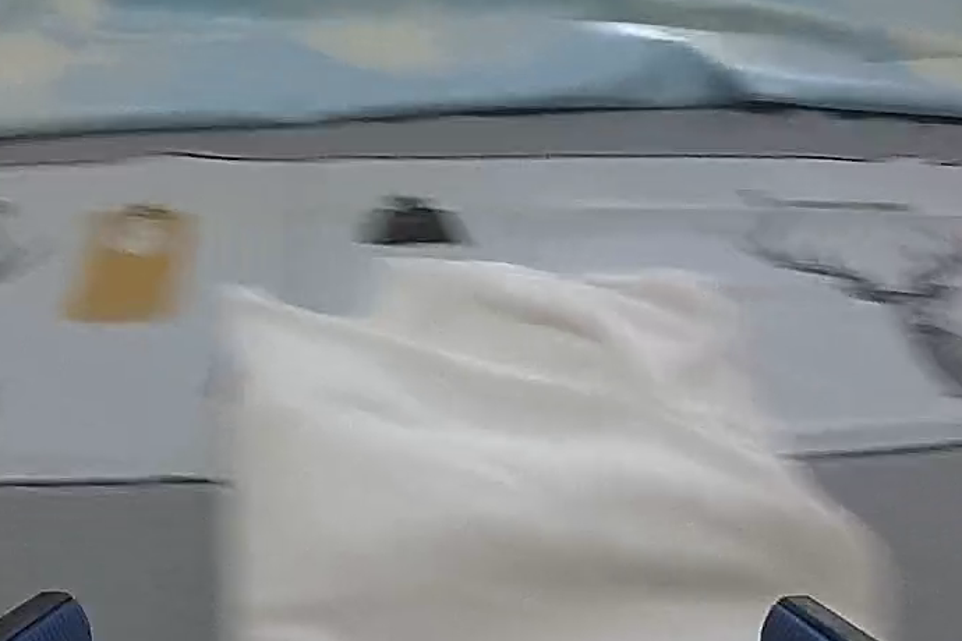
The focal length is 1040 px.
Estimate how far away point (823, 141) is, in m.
0.759
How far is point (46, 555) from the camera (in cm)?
39.7
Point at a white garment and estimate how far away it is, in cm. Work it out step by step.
Position in the image: (502, 524)
Opposite edges: (217, 566), (804, 474)
Apparent size = sqrt((804 - 217)^2 + (566 - 474)^2) = 594 px
True size: about 22.5 cm
Depth = focal length * true size / apparent size = 1040 * 22.5 / 594 = 39.4 cm
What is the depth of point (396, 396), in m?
0.423
